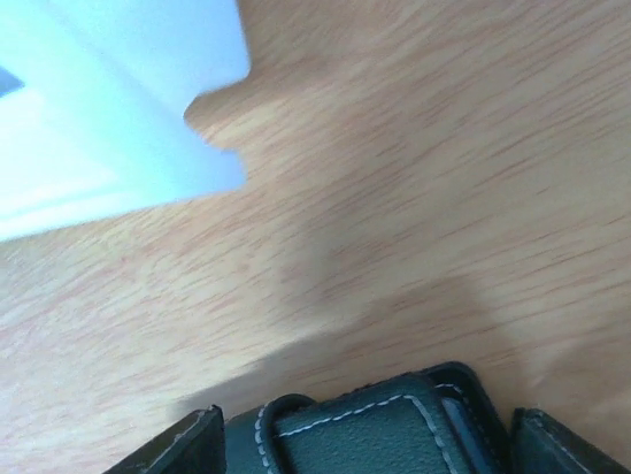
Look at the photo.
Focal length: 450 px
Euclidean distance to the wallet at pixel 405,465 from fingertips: 11 mm.
